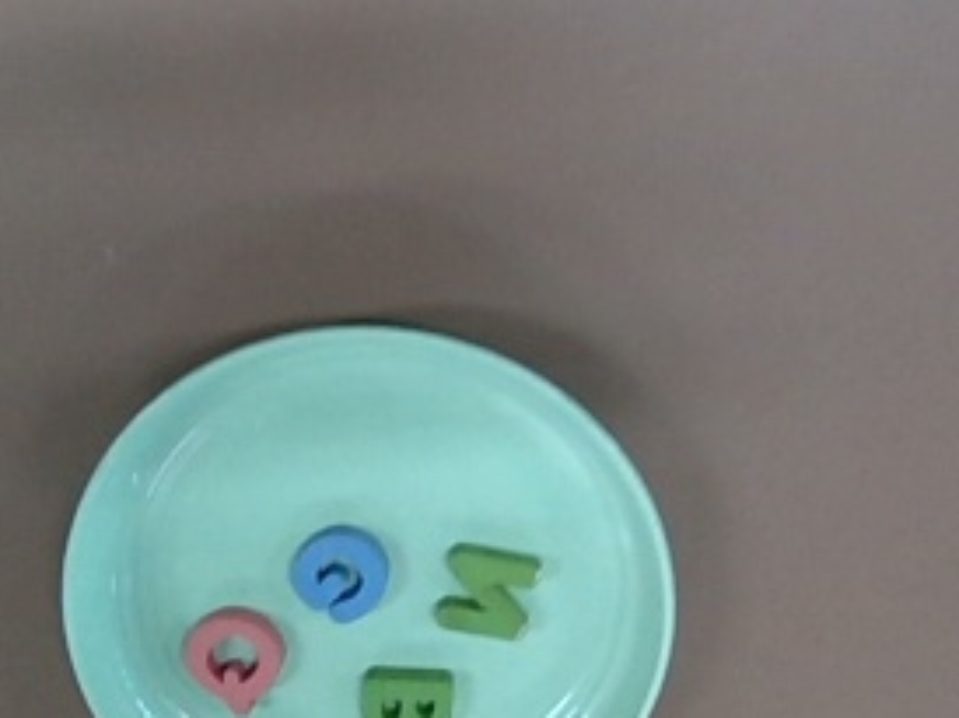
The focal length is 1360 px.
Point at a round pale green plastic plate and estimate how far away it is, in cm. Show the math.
Pixel: (425, 439)
Opposite edges: (64, 598), (673, 598)
Size in pixels = 673 - 64 = 609 px
Actual size: about 19.7 cm
Depth = focal length * actual size / size in pixels = 1360 * 19.7 / 609 = 44.0 cm
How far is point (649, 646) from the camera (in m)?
0.45
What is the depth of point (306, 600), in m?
0.46
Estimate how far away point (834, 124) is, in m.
0.43
